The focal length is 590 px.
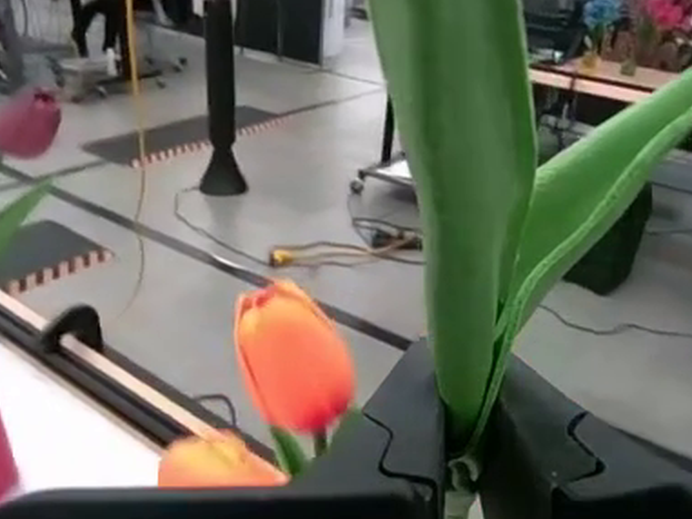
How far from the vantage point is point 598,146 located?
103 millimetres

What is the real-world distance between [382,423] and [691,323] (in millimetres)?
2791

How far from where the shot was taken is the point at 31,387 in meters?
0.613

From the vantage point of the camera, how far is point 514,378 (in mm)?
85

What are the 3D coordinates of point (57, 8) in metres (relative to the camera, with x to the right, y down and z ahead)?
(-2.523, -2.209, 5.382)

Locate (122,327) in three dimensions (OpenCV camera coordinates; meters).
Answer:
(-0.838, 0.258, 2.294)

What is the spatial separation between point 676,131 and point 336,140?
4.500 metres

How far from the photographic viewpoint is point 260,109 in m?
5.134

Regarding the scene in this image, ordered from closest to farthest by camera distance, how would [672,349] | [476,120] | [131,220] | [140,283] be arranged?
1. [476,120]
2. [672,349]
3. [140,283]
4. [131,220]

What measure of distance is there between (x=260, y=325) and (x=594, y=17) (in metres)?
3.382

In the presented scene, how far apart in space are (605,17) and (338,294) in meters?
2.028

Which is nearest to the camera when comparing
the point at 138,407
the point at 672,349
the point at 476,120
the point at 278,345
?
the point at 476,120

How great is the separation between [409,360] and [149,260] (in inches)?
110.76

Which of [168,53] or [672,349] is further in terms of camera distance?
[168,53]

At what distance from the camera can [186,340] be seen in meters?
2.243

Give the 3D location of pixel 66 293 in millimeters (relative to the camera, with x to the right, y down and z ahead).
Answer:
(-1125, 137, 2473)

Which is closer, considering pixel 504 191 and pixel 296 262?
pixel 504 191

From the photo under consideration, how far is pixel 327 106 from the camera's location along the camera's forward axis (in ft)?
17.582

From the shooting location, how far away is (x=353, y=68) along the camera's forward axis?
257.90 inches

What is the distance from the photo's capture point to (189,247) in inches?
113.74

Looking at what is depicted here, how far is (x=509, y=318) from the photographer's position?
0.291 ft

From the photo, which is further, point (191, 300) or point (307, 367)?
point (191, 300)

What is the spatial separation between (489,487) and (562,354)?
2.248 meters
